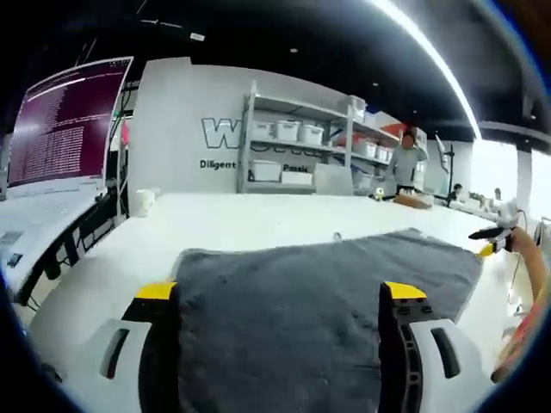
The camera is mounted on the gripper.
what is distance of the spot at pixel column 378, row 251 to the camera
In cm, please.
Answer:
It's about 36.7 centimeters away.
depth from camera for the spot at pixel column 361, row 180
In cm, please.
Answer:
Its depth is about 306.9 centimeters.
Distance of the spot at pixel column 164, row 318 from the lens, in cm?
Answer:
Its depth is about 6.1 centimeters.
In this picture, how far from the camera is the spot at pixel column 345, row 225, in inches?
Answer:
I'd estimate 22.7 inches.
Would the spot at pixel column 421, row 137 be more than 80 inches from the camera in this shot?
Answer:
yes
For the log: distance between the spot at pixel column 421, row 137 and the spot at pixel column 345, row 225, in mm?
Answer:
It's about 5258 millimeters.
